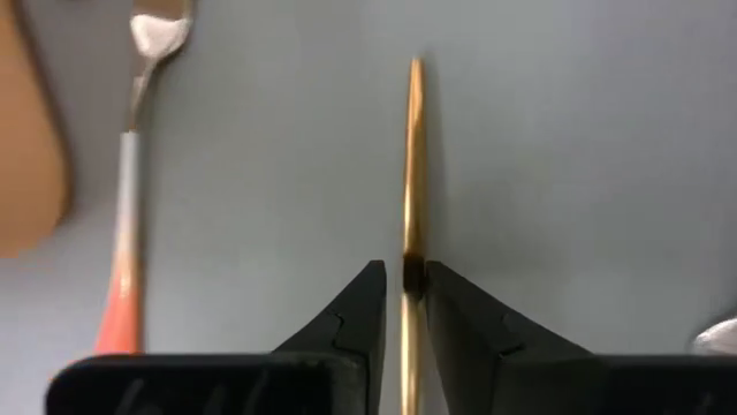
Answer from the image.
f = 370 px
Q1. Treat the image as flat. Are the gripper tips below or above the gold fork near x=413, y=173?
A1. below

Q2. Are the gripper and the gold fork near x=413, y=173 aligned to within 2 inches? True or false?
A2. true

